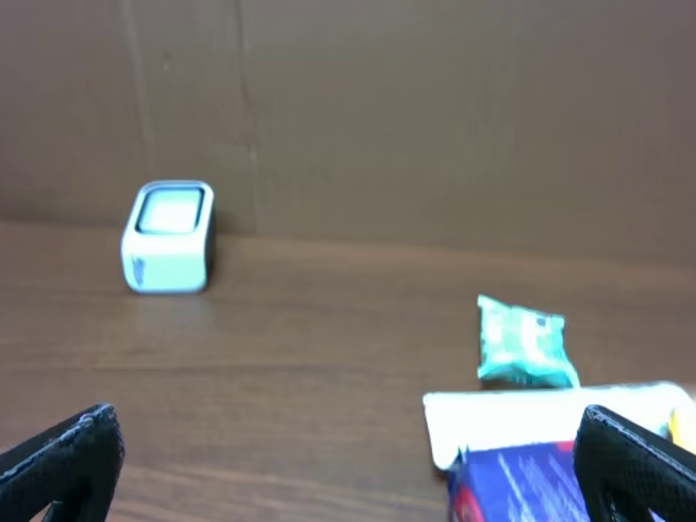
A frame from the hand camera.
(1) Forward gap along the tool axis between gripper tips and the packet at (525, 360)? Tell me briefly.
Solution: 25.3cm along the approach axis.
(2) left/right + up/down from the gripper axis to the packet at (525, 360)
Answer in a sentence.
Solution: The gripper should go 15.0cm to the right and 17.0cm down.
